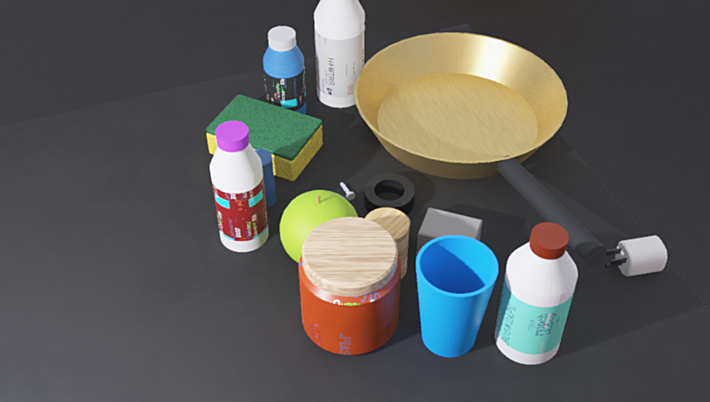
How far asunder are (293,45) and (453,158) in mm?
217

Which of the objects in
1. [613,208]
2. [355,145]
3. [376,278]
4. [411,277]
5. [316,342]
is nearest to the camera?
[376,278]

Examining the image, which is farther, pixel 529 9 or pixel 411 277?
pixel 529 9

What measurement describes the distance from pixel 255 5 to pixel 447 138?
1714 mm

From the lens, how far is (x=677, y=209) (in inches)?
78.77

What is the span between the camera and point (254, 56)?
7.943 feet

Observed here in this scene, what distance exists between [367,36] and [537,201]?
1.692m

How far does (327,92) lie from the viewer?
1.049 metres

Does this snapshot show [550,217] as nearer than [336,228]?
No

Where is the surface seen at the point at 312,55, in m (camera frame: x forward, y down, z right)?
(2.424, -0.396, -0.115)

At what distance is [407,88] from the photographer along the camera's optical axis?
1.080 metres

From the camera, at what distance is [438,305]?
0.744 m

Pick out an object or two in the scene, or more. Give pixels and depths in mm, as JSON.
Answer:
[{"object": "plug", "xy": [639, 255], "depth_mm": 851}, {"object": "sponge", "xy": [274, 133], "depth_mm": 969}, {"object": "bottle", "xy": [536, 296], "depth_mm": 733}]

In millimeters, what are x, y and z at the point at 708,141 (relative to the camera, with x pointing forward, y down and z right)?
(2168, -144, 862)

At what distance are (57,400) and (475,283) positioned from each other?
1.242ft

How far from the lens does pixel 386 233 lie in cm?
78.0

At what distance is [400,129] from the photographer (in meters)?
1.025

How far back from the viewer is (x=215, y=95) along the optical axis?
1.077 metres
